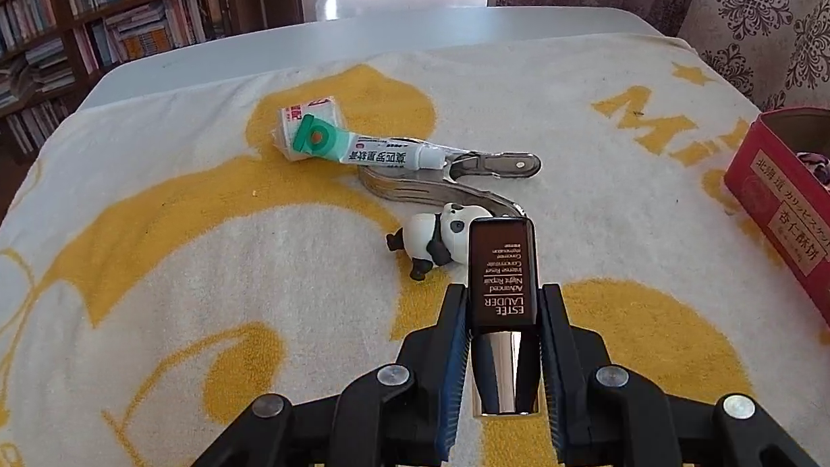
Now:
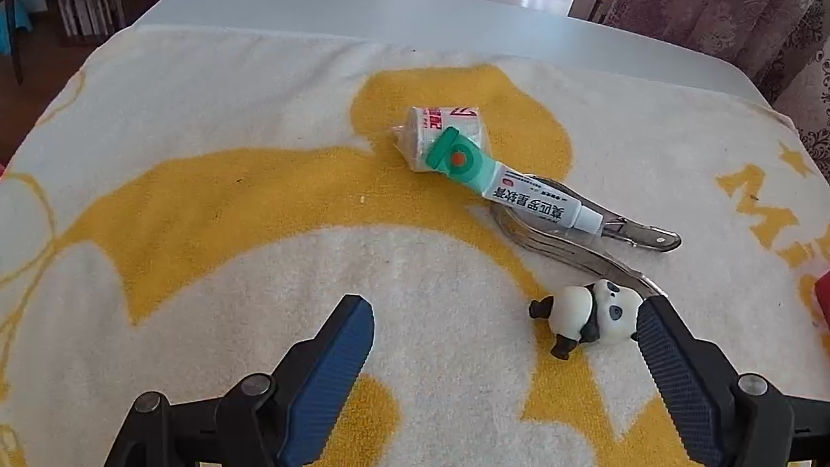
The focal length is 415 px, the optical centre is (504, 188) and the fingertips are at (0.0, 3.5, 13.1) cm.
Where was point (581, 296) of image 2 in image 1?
[425, 219]
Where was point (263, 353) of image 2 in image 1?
[183, 324]
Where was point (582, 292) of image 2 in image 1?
[426, 217]
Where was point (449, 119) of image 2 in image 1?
[307, 109]
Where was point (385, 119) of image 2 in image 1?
[272, 130]
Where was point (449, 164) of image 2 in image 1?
[310, 144]
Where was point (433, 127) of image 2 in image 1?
[294, 119]
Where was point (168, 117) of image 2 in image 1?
[110, 173]
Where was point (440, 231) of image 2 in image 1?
[316, 202]
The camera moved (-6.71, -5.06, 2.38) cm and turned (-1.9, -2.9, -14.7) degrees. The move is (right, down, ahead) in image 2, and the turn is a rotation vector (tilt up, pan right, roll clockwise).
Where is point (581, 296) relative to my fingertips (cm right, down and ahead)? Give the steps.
Same point in image 1: (425, 219)
Lens distortion: small
Corrected for the turn = (425, 219) rotated by (1.9, 2.9, 14.7) degrees = (443, 187)
Shift in x = 443 − 581 = -138 px
Pixels from centre = 443 − 504 = -61 px
Depth = (focal length × move right − pixels from centre × move ahead) / shift = (415 × (-6.71) − (-61) × 2.38) / (-138) = (-2784.65 − (-145.18)) / (-138) = -2639.47 / (-138) = 19.1 cm
Right of the camera ≈ 3.7 cm
Down from the camera ≈ 5.1 cm
From the fingertips = (right, down, depth) − fingertips = (3.7, 5.1, 19.1) − (0.0, 3.5, 13.1) = (3.7, 1.6, 6.0) cm
Between the fingers? no
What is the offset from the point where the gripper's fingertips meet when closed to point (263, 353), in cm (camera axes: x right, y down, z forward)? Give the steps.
Same point in image 1: (183, 324)
Lens distortion: too large to triangulate
Depth by eye ≈ 14.9 cm
Right of the camera ≈ -10.5 cm
Down from the camera ≈ 7.2 cm
From the fingertips = (right, down, depth) − fingertips = (-10.5, 7.2, 14.9) − (0.0, 3.5, 13.1) = (-10.5, 3.7, 1.8) cm
Between the fingers? no
